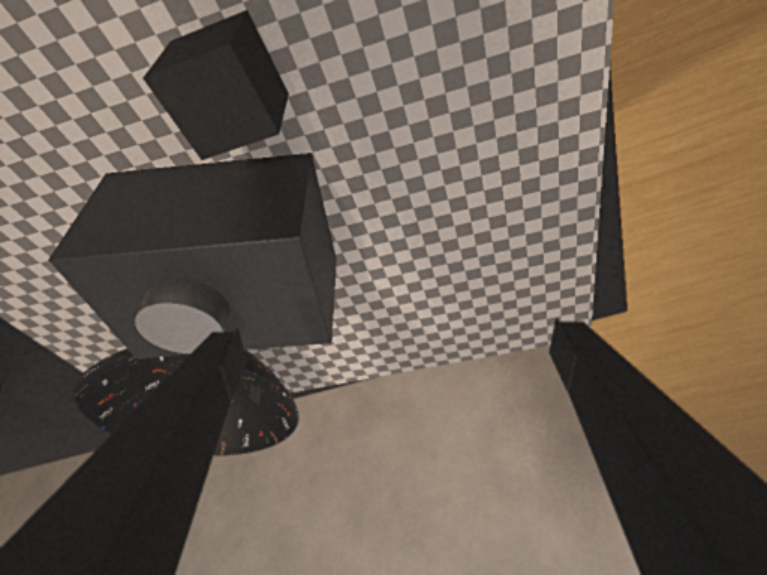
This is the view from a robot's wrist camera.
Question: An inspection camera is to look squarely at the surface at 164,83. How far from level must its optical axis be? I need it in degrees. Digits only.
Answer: 90

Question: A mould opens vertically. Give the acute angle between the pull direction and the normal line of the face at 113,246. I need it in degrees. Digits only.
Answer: 89

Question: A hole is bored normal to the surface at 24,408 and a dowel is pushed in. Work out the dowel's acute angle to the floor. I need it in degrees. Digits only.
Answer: 90

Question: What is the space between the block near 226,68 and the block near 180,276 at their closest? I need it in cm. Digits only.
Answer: 2

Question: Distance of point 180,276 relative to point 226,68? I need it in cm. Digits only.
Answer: 8

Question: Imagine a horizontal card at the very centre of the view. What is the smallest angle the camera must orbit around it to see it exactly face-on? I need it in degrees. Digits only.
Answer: 48

